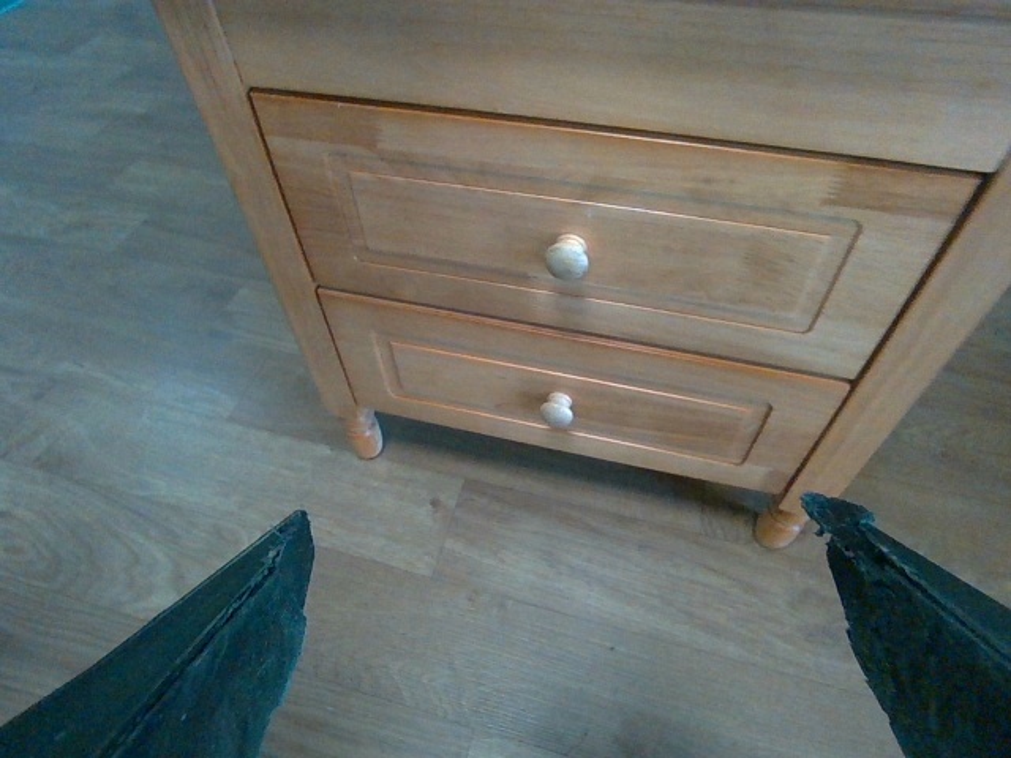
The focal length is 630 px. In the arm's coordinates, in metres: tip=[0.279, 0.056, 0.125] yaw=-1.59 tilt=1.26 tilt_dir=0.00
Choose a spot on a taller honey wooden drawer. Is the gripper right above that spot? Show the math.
Taller honey wooden drawer: at (428, 213)
Spot straight below the gripper: below the image
Offset right in the image ≈ -0.062 m
Offset up in the image ≈ 0.280 m
Image right, in the arm's axes = (cos(yaw), sin(yaw)) = (cos(-1.59), sin(-1.59)) = (-0.019, -1.000)
Image up, in the arm's axes = (-sin(yaw), cos(yaw)) = (1.000, -0.019)
Move = offset right × image right + offset up × image up = -0.062 × (-0.019, -1.000) + 0.280 × (1.000, -0.019) = (0.281, 0.057) m
Goal = tip + move = (0.279, 0.056) + (0.281, 0.057) = (0.560, 0.113) m
Length of the move = √(0.281² + 0.057²) = 0.287 m
Lined up (within 0.02 m)? 0.287 ≥ 0.02, so no
